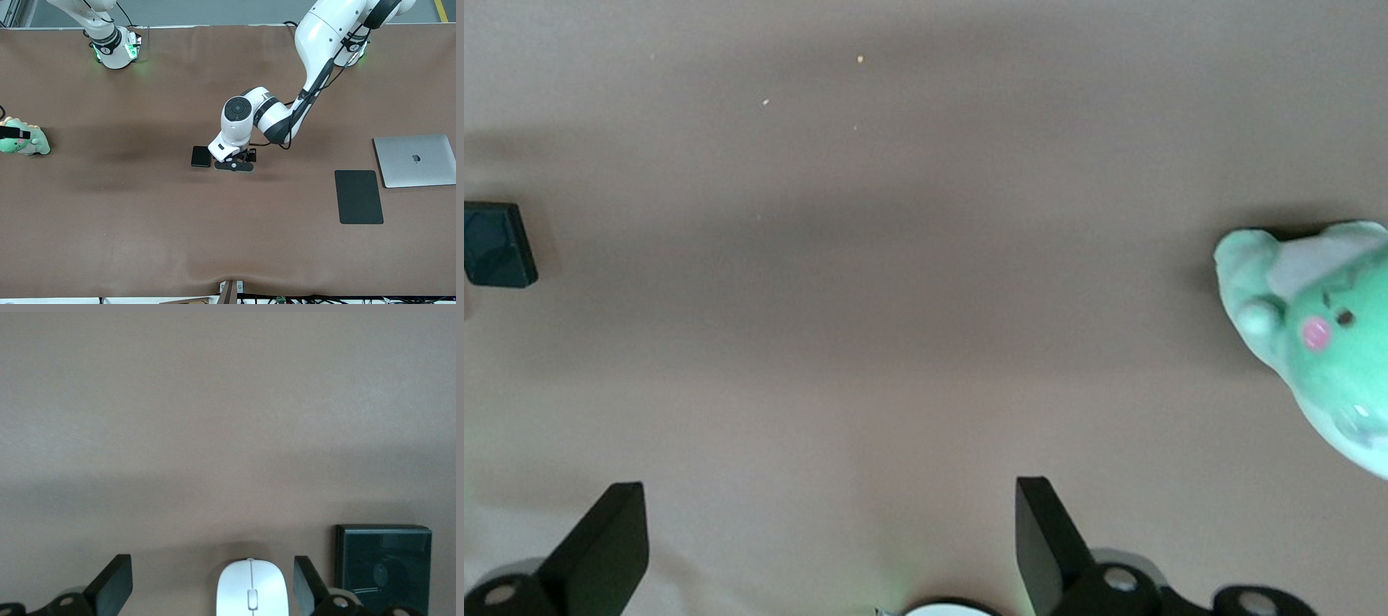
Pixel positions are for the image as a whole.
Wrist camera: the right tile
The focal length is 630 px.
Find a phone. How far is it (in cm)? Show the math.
Pixel: (490, 242)
Opposite edges: (478, 201), (504, 286)
Span in the image = sqrt((504 - 478)^2 + (286 - 201)^2) = 89 px
Real span ≈ 8.6 cm
Depth = focal length * real span / span in the image = 630 * 8.6 / 89 = 60.9 cm
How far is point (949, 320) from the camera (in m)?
0.525
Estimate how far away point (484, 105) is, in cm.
54.3
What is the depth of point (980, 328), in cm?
52.2
